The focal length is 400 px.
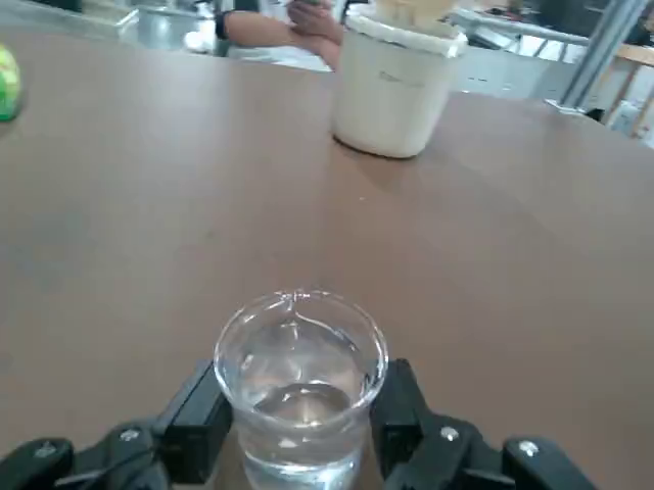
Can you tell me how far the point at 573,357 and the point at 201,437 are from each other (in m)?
0.266

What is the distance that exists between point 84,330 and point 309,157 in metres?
0.285

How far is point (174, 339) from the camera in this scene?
0.227 meters

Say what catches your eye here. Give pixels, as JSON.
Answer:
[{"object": "measuring cup", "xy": [301, 379]}]

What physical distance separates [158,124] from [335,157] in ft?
0.648

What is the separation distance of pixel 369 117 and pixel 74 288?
32.8 centimetres

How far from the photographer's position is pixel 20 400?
0.186 m

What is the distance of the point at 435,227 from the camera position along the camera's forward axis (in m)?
0.373

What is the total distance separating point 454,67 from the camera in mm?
411

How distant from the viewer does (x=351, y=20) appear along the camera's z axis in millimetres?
396

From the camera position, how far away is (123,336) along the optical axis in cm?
22.2

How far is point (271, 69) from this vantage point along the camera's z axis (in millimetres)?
655

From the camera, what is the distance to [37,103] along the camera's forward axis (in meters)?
0.413

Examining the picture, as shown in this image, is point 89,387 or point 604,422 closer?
point 89,387

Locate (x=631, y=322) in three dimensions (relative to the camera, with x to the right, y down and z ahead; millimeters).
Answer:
(244, 59, 318)

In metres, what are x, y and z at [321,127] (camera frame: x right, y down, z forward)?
(-0.011, -0.158, 0.509)

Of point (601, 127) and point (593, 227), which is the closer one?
point (593, 227)

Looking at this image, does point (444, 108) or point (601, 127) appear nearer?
point (444, 108)
